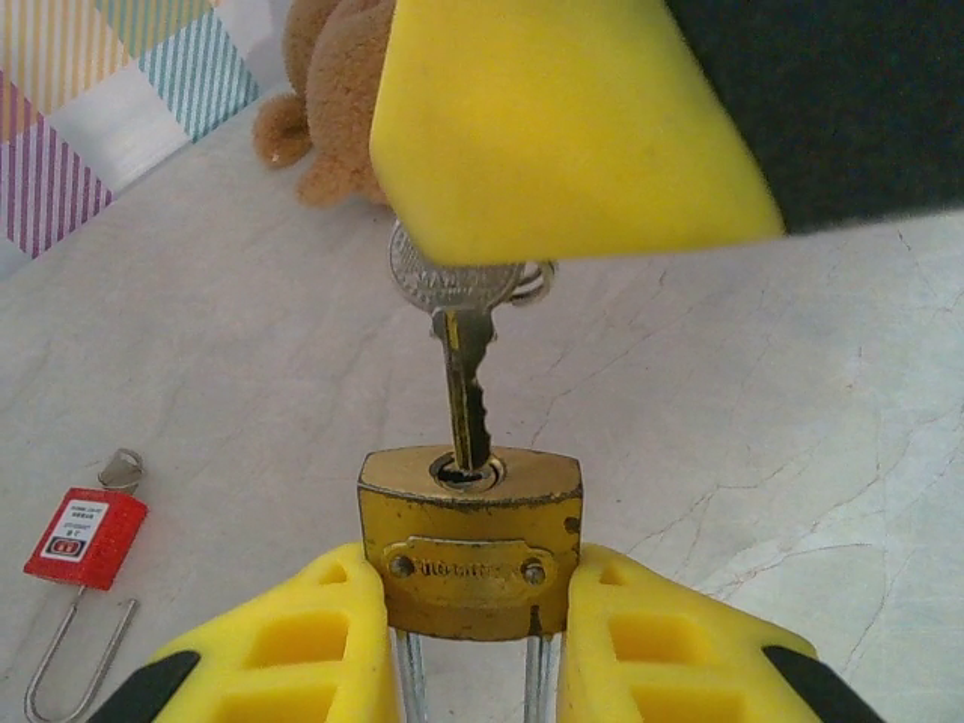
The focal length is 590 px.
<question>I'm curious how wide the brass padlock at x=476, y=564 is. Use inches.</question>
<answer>0.9</answer>
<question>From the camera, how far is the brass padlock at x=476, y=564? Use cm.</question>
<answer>8.2</answer>
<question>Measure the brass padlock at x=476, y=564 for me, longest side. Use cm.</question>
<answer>3.1</answer>
